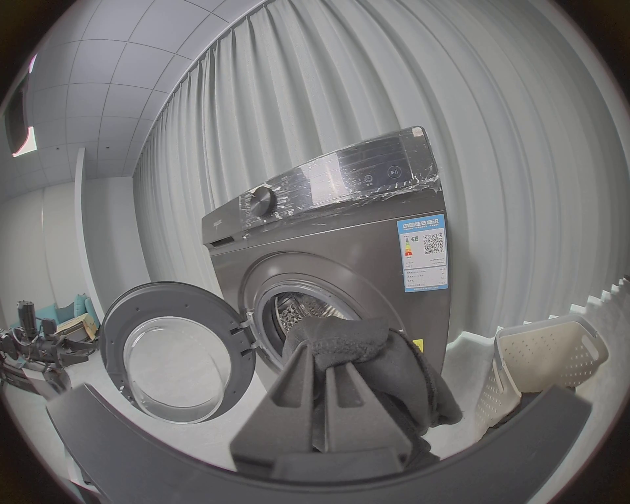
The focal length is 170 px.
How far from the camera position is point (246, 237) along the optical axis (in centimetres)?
36.9

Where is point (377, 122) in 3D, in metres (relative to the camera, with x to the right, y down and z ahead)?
(0.272, -0.564, 0.609)

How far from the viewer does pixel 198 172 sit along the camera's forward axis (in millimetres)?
1169

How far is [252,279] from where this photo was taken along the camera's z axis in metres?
0.415

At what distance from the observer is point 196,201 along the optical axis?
49.05 inches

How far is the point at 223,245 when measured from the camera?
16.80 inches

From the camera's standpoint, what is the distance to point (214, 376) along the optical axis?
0.374 m

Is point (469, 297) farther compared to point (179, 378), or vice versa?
point (469, 297)

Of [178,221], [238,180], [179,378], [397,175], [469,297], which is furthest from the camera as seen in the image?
[178,221]

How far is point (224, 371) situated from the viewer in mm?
393

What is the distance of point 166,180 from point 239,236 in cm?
211.5

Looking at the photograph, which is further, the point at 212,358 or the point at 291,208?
the point at 212,358

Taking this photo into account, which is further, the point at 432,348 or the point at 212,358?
the point at 212,358

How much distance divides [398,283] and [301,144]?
0.829 metres

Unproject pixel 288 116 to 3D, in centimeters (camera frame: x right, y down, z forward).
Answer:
(-14.5, -74.5, 77.7)

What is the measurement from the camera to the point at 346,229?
26.3 cm

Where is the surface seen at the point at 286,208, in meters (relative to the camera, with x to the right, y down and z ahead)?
(-0.052, -0.078, 0.298)

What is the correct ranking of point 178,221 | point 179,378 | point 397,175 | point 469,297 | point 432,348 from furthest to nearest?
1. point 178,221
2. point 469,297
3. point 179,378
4. point 432,348
5. point 397,175

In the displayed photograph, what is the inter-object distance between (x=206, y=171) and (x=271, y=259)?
1277 mm

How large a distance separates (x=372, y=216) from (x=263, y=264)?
26.2 centimetres

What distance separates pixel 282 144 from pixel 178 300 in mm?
930

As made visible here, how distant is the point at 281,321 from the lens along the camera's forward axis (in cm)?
51.8

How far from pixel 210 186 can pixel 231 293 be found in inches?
42.57
